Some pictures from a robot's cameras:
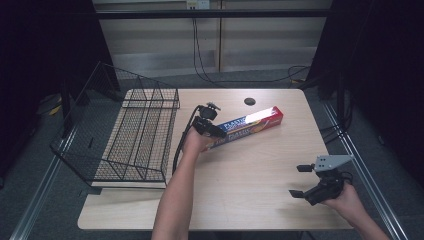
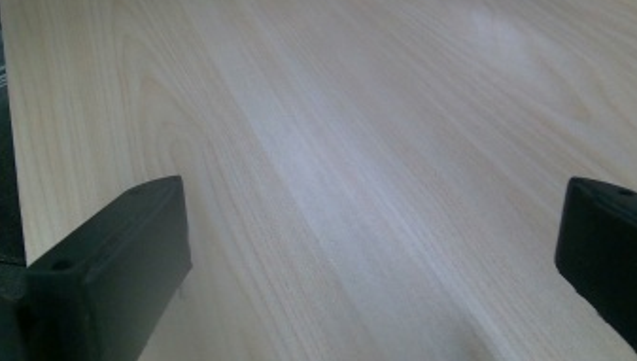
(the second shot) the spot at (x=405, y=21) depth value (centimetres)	22.2
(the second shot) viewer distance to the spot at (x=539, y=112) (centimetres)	18.0
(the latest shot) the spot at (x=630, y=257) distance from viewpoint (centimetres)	7.4
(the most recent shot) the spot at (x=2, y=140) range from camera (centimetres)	36.7
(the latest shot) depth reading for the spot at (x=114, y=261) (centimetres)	6.6
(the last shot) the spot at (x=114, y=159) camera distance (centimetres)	19.0
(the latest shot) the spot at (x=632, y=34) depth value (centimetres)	19.8
